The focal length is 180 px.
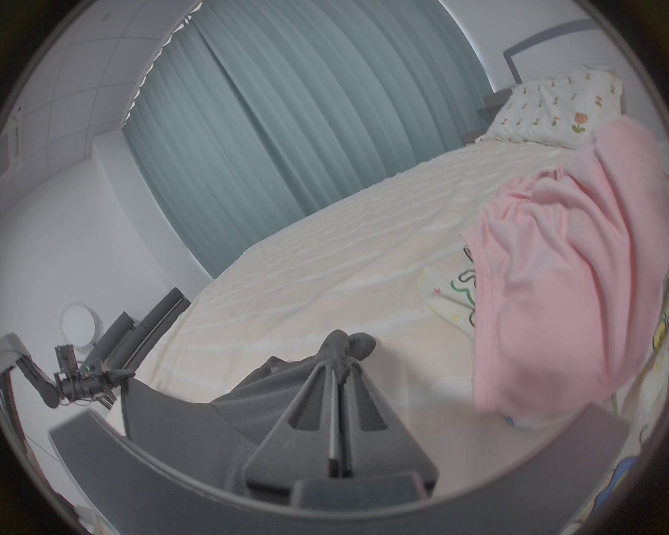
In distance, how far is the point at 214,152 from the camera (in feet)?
4.01

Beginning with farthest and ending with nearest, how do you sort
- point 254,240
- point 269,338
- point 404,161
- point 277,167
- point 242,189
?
point 254,240
point 242,189
point 277,167
point 404,161
point 269,338

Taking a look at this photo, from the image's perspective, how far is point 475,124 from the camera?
820 millimetres

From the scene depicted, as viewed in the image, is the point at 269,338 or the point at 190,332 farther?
the point at 190,332

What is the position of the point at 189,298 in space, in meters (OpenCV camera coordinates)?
(-1.787, 0.378, 1.852)

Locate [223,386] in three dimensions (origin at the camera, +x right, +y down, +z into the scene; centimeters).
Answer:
(-15.8, 17.0, 20.5)

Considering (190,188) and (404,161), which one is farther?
(190,188)

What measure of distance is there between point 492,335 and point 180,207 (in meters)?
2.48

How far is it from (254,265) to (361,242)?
0.53 meters

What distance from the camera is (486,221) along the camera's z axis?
135 millimetres

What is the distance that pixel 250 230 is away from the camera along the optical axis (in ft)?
5.41

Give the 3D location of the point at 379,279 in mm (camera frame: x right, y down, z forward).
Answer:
(60, 15, 233)

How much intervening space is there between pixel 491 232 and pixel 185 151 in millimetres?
2172

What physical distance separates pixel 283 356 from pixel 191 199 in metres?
2.11

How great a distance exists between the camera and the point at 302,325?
23.7 cm

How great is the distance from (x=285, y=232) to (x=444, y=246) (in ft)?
2.98

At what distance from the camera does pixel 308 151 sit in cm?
114.1

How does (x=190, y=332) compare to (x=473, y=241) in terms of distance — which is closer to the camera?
(x=473, y=241)

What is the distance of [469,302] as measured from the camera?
10.9cm

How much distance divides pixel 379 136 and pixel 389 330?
49.89 inches

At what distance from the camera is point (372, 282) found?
0.775ft

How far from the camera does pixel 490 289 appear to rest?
0.312 feet

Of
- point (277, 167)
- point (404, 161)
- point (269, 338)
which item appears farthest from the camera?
point (277, 167)
